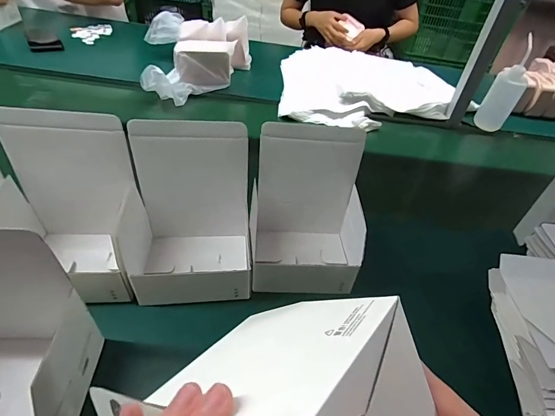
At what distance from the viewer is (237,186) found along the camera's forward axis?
1.646ft

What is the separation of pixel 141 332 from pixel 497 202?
2.817 ft

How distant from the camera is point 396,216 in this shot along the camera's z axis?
35.25 inches

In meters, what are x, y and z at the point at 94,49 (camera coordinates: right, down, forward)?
(-0.532, -0.465, 1.075)

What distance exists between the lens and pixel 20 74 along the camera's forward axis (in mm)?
903

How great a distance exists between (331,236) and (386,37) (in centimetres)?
106.7

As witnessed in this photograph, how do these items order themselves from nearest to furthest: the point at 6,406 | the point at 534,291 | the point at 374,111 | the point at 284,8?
the point at 6,406 → the point at 534,291 → the point at 374,111 → the point at 284,8

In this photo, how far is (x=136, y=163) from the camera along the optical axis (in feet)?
1.530

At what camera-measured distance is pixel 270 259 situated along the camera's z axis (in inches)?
20.60

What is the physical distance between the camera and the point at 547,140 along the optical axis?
0.888 m

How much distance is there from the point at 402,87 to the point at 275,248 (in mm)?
738

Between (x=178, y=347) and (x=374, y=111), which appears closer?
(x=178, y=347)

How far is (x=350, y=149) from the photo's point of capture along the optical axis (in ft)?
1.552

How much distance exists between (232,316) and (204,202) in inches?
6.63

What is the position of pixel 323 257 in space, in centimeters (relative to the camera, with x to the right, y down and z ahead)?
(7.2, 7.7, 53.7)

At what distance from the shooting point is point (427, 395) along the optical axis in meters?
0.215

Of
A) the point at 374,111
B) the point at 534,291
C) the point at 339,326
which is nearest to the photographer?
the point at 339,326

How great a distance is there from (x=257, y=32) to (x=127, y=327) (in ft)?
7.240

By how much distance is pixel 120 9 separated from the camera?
4.543ft

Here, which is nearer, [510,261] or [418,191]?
[510,261]

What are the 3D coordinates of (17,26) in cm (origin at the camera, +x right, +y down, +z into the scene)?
(-76.7, -54.0, 111.1)

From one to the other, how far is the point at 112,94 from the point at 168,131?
52.0 cm

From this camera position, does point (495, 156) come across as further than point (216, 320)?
Yes
